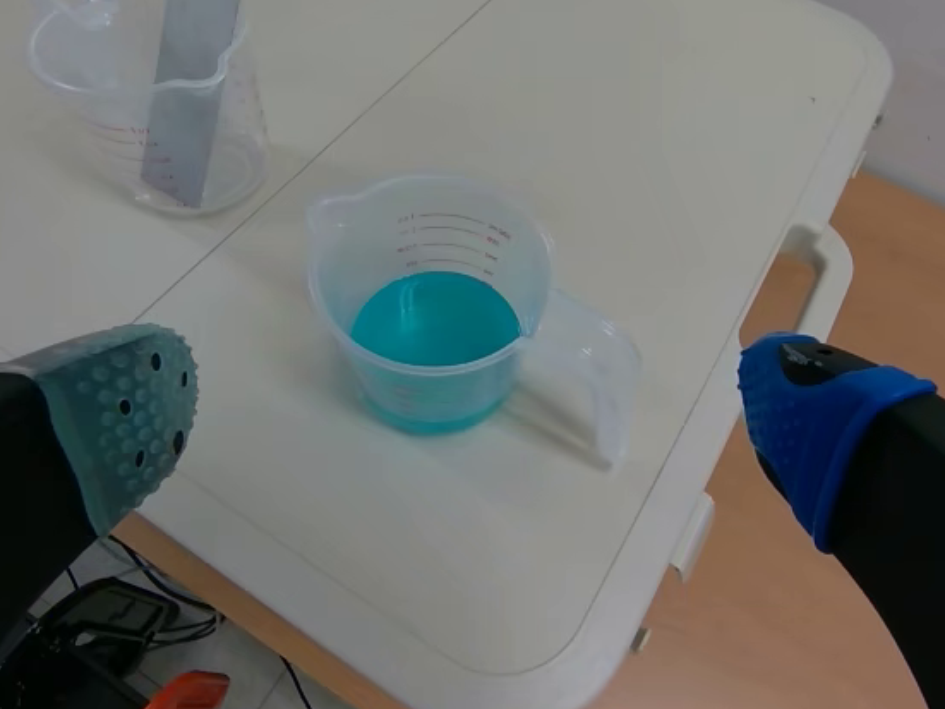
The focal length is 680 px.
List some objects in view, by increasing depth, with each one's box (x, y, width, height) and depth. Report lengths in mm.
- clear plastic measuring cup: [307, 177, 333, 287], 291 mm
- blue liquid: [352, 271, 169, 95], 324 mm

